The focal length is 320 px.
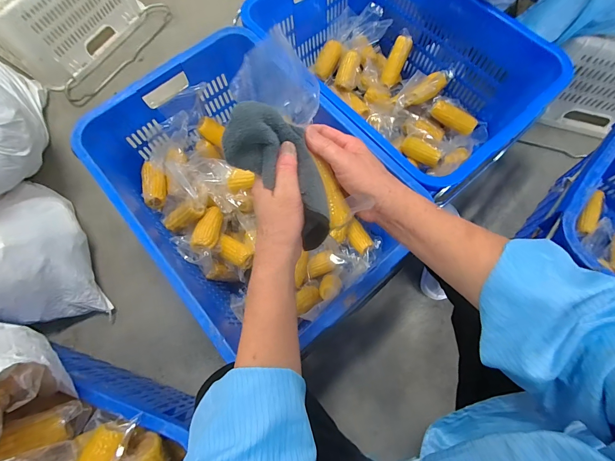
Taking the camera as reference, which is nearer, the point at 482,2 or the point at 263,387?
the point at 263,387

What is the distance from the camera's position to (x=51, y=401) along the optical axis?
1.530 feet

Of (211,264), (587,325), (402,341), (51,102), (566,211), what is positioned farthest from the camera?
(51,102)

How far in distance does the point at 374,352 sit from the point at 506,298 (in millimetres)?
509

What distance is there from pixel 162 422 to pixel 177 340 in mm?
325

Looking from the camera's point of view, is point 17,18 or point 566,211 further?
point 17,18

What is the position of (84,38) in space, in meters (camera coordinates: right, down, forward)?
(-0.681, -0.584, 0.971)

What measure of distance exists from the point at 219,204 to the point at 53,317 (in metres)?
0.473

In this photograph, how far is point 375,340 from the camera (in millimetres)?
752

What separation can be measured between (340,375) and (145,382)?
1.342 feet

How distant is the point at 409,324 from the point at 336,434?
0.418 m

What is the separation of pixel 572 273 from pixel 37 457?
25.51 inches

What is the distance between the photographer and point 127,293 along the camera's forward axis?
2.630ft

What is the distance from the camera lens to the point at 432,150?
78.4cm

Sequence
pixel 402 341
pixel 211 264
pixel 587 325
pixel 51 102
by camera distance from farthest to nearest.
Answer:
pixel 51 102
pixel 402 341
pixel 211 264
pixel 587 325

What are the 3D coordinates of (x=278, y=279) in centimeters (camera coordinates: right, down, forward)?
(-2.9, 4.8, 31.4)

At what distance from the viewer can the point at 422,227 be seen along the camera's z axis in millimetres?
322

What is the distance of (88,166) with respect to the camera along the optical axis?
0.583 metres

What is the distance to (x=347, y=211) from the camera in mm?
350

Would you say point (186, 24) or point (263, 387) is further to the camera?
point (186, 24)

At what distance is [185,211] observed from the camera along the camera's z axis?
669 millimetres

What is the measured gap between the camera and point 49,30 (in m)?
0.894

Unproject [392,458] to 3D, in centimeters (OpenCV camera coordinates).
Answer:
(17.9, 47.9, 66.9)
